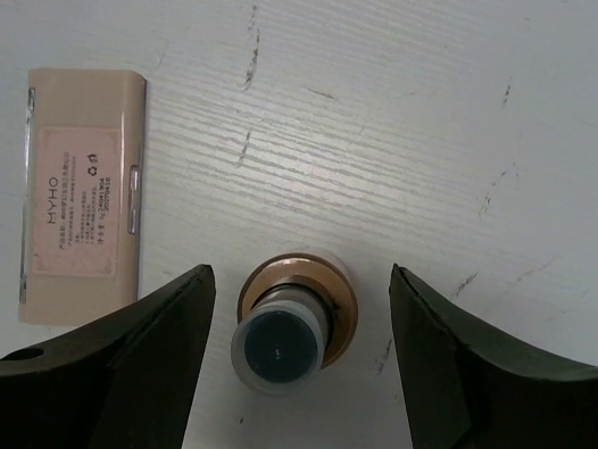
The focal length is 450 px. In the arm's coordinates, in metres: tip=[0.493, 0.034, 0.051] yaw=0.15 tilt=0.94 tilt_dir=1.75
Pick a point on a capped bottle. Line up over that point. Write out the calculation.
Capped bottle: at (296, 324)
Where the gripper would land: (300, 277)
Offset right in the picture ~ 0.004 m
Offset up in the picture ~ -0.007 m
Picture right, in the arm's axes = (cos(yaw), sin(yaw)) = (cos(0.15), sin(0.15)) = (0.989, 0.149)
Picture up, in the arm's axes = (-sin(yaw), cos(yaw)) = (-0.149, 0.989)
Move = offset right * picture right + offset up * picture up = 0.004 * (0.989, 0.149) + (-0.007) * (-0.149, 0.989) = (0.005, -0.006) m
Goal = tip + move = (0.493, 0.034) + (0.005, -0.006) = (0.498, 0.028) m
Distance to move = sqrt(0.005**2 + (-0.006)**2) = 0.008 m
Lined up to begin with (within 0.02 m)? 0.008 < 0.02, so yes
